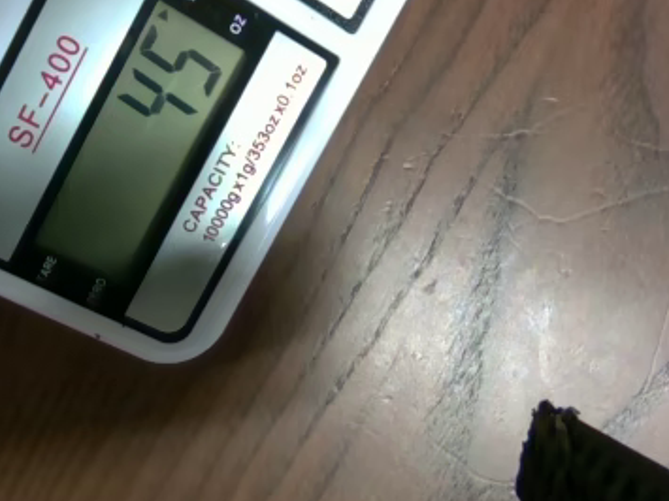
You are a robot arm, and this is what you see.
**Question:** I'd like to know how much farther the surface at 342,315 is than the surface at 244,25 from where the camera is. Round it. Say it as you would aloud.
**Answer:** Three centimetres

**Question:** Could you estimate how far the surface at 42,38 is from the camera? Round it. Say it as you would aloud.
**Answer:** Ten centimetres

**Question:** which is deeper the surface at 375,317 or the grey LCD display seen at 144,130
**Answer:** The surface at 375,317

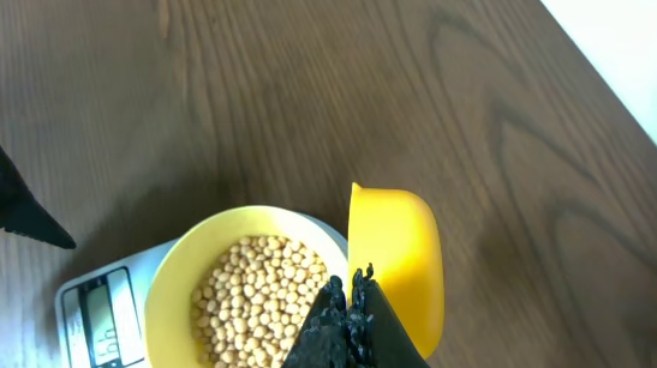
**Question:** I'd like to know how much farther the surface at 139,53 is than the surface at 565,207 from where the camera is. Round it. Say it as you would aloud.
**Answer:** Seven centimetres

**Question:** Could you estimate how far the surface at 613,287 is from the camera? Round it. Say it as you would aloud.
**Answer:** Twenty-nine centimetres

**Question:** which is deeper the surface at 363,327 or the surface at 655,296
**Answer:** The surface at 655,296

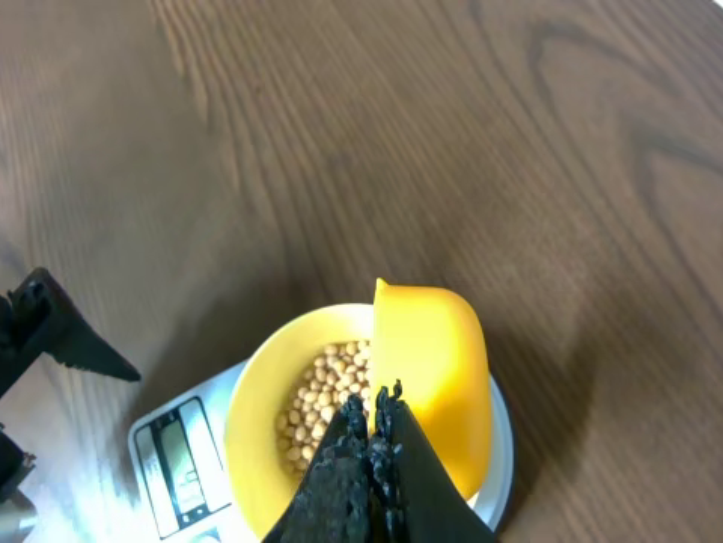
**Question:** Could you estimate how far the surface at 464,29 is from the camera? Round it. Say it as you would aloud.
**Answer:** Thirty-seven centimetres

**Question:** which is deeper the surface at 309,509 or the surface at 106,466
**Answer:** The surface at 106,466

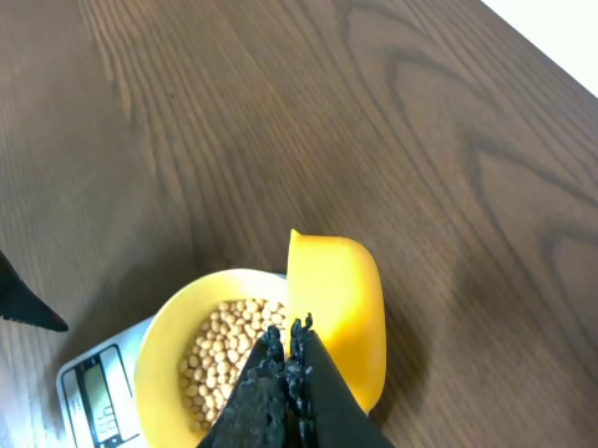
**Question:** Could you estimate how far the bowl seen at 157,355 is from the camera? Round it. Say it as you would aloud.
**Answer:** Twenty-five centimetres

